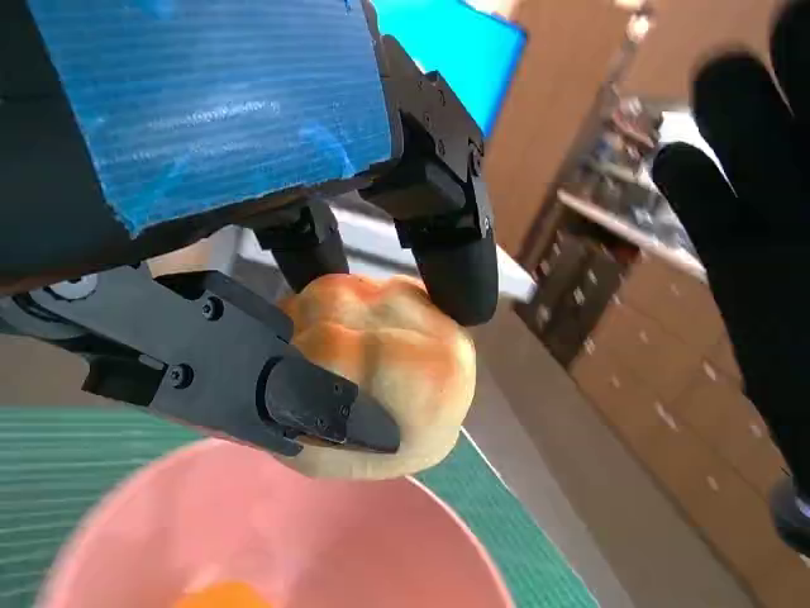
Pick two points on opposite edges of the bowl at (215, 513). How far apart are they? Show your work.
Physical size ≈ 17.8 cm
Edges: (81, 523), (462, 523)
Apparent size = 462 − 81 = 381 px
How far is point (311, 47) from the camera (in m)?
0.066
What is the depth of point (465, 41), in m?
0.995
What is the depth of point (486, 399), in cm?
213.5
